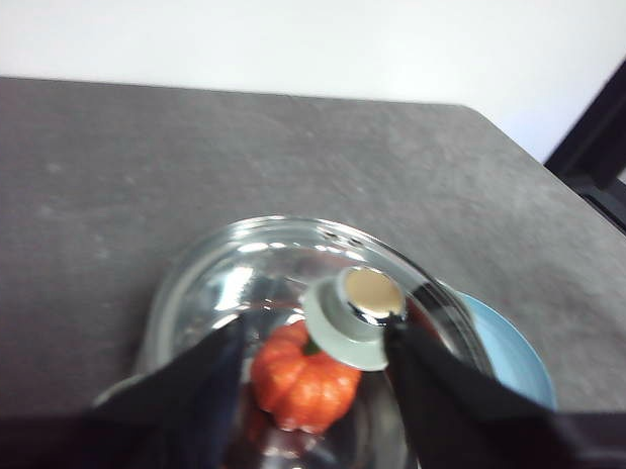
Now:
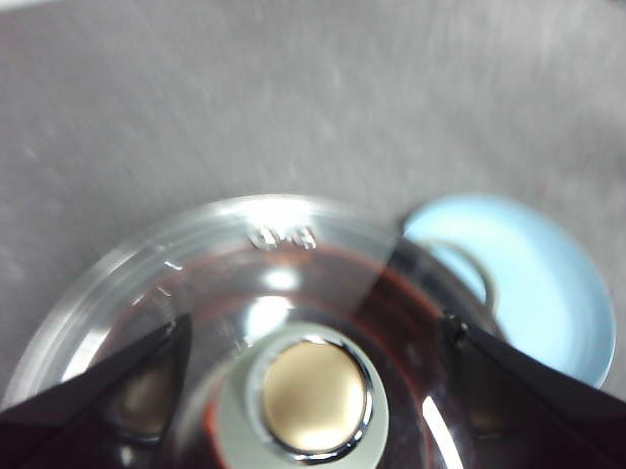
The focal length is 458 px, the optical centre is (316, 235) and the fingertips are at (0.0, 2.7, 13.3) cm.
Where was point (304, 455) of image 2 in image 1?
[364, 318]
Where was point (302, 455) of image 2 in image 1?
[364, 314]
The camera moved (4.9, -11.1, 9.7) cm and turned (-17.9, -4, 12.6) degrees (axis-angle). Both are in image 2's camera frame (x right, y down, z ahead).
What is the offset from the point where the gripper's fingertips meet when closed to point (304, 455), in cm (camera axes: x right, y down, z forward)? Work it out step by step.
Match in image 1: (364, 318)
Lens distortion: small
With the camera's turn undone = (364, 318) rotated by (17.9, 4, -12.6) degrees = (398, 159)
Parallax in y = 159 − 455 = -296 px
Pixels from centre = 159 − 235 = -76 px
Depth = (focal length × move down − pixels from centre × move ahead) ÷ parallax = (458 × (-11.1) − (-76) × 9.7) ÷ (-296) = (-5083.8 − (-737.2)) ÷ (-296) = -4346.6 ÷ (-296) = 14.7 cm
Right of the camera = (x − centre x) × depth ÷ focal length = (304 − 316) × 14.7 ÷ 458 = -0.4 cm
Down from the camera = (y − centre y) × depth ÷ focal length = (455 − 235) × 14.7 ÷ 458 = 7.1 cm
Offset = (right, down, depth) − fingertips = (-0.4, 7.1, 14.7) − (0.0, 2.7, 13.3) = (-0.4, 4.4, 1.4) cm
Between the fingers? no
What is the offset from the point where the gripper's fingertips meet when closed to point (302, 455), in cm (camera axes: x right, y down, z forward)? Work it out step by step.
Match in image 1: (364, 314)
Lens distortion: small
With the camera's turn undone = (364, 314) rotated by (17.9, 4, -12.6) degrees = (397, 155)
Parallax in y = 155 − 455 = -300 px
Pixels from centre = 155 − 235 = -80 px
Depth = (focal length × move down − pixels from centre × move ahead) ÷ parallax = (458 × (-11.1) − (-80) × 9.7) ÷ (-300) = (-5083.8 − (-776)) ÷ (-300) = -4307.8 ÷ (-300) = 14.4 cm
Right of the camera = (x − centre x) × depth ÷ focal length = (302 − 316) × 14.4 ÷ 458 = -0.4 cm
Down from the camera = (y − centre y) × depth ÷ focal length = (455 − 235) × 14.4 ÷ 458 = 6.9 cm
Offset = (right, down, depth) − fingertips = (-0.4, 6.9, 14.4) − (0.0, 2.7, 13.3) = (-0.4, 4.2, 1.1) cm
Between the fingers? no
